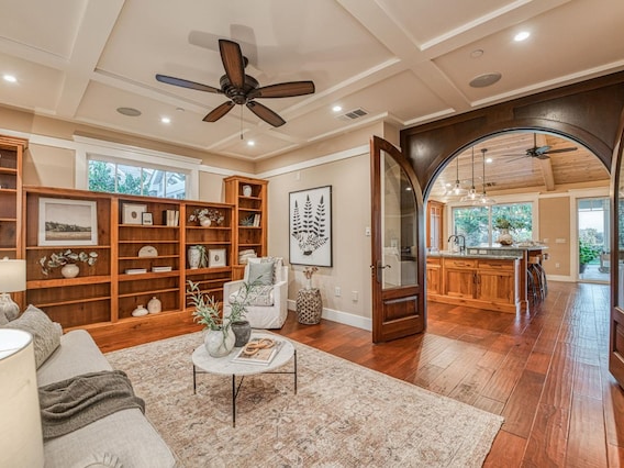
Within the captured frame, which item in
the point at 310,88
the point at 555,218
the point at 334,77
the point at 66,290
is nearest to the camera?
the point at 310,88

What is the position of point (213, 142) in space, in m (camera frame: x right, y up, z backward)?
(-1.55, 1.44, -4.75)

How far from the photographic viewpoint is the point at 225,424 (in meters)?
2.03

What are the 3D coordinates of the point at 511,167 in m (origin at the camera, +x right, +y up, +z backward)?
(4.66, 1.56, -7.43)

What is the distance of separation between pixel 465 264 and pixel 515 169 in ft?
12.1

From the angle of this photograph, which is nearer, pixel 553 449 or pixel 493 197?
pixel 553 449

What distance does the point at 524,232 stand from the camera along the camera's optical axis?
9.28 metres

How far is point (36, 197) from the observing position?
11.7ft

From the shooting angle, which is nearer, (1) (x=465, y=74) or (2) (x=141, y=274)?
(1) (x=465, y=74)

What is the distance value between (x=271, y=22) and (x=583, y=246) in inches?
381

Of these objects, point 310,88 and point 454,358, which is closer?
point 310,88

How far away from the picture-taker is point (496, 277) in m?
5.15

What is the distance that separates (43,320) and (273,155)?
13.6 ft

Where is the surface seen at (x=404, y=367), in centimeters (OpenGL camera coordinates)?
(88, -127, -297)

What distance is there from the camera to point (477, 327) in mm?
4225

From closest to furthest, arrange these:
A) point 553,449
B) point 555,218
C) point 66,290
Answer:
point 553,449 → point 66,290 → point 555,218

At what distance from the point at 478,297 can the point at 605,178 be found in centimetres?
581

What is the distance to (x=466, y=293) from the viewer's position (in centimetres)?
548

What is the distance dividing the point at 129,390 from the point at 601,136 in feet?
14.0

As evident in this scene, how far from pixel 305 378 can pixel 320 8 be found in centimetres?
284

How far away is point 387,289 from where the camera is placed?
12.1ft

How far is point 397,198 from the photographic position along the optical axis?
4.11 m

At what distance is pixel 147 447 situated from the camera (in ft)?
3.71
